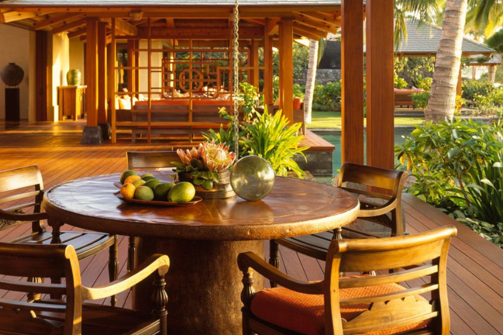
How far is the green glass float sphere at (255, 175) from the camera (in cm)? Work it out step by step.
Endpoints: (252, 155), (252, 201)
Real size ≈ 18.9 cm
Size in pixels = 201 - 155 = 46 px
Focal length ≈ 600 px
Distance from the camera = focal length × real size / size in pixels = 600 × 18.9 / 46 = 246.5 cm
